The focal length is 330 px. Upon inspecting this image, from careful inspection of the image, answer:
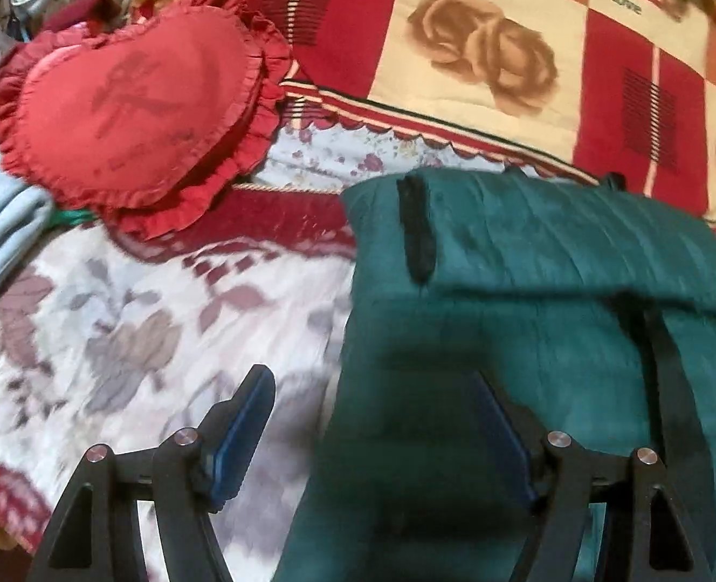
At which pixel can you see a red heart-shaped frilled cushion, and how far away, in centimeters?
[132, 106], 28.7 centimeters

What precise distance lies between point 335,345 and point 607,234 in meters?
0.22

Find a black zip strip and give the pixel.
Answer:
(417,230)

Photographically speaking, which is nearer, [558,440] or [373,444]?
[558,440]

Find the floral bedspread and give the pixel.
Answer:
[105, 327]

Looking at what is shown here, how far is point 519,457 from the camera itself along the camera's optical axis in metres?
0.07

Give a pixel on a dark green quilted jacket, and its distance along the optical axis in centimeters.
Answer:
[564, 316], 20.0 centimeters

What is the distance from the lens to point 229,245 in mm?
361

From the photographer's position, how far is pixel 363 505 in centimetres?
13.6

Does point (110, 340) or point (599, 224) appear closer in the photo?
point (599, 224)

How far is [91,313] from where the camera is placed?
0.28 m

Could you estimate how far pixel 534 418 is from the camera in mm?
78

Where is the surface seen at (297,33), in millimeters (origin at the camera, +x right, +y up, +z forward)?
(-83, 339, 337)

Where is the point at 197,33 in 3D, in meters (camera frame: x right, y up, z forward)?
(-0.222, 0.349, 0.312)

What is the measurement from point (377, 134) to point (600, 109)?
0.31 m

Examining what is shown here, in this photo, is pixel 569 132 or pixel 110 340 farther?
pixel 569 132

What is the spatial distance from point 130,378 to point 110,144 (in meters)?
0.27

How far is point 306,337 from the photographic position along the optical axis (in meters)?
0.24

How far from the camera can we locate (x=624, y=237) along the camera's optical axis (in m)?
0.20

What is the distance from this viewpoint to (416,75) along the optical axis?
347 millimetres

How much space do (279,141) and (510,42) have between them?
338mm
